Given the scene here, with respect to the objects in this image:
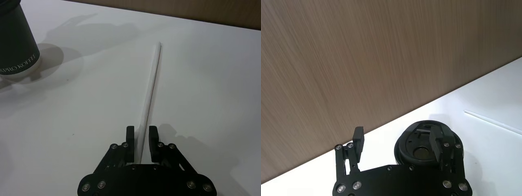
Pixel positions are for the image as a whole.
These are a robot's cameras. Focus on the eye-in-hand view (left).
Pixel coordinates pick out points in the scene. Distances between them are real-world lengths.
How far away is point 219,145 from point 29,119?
22.2 centimetres

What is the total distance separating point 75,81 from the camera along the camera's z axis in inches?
8.93

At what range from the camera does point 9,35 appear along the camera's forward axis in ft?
0.591

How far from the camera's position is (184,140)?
0.586 ft

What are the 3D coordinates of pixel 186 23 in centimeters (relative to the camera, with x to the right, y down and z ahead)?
(10.8, -14.6, 31.2)

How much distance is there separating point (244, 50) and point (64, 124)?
30.3cm

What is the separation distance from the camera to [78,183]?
153mm

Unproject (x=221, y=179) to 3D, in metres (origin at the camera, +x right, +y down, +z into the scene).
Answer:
(0.089, 0.080, 0.156)

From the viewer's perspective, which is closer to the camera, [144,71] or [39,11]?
[144,71]

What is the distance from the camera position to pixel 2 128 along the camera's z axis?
7.28 inches

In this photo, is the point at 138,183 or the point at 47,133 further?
the point at 47,133

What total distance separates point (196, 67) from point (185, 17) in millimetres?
148

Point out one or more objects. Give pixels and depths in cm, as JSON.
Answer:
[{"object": "straw", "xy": [151, 86], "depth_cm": 22.3}, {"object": "cup", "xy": [16, 40], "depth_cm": 19.0}]

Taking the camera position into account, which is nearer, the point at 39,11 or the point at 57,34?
the point at 57,34

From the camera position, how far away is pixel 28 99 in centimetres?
20.9

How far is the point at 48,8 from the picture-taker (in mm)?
360

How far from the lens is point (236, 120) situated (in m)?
0.193

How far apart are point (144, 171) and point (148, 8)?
334 mm
